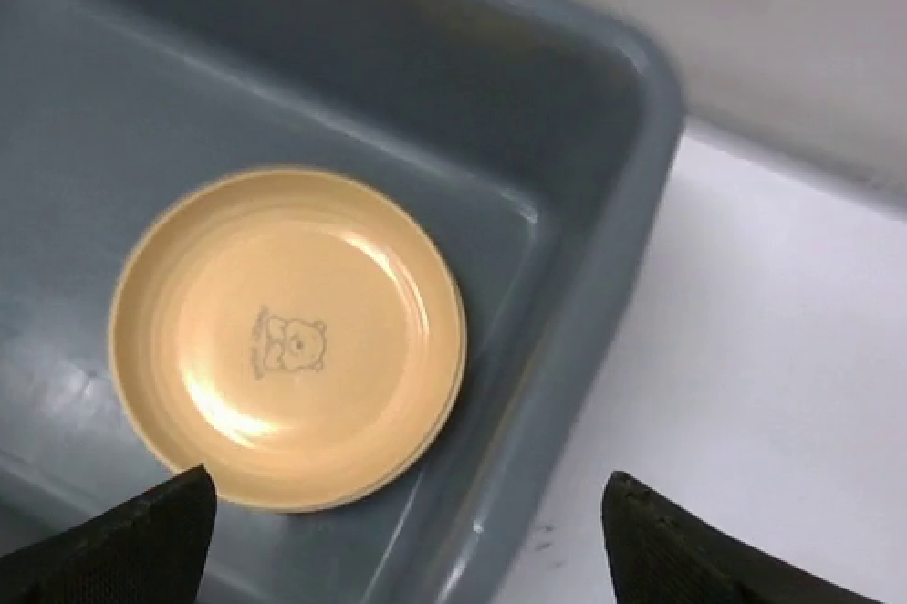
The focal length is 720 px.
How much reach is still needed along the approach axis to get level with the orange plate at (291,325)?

225 mm.

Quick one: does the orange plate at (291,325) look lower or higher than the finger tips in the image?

Higher.

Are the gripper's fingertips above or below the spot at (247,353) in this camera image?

Below.

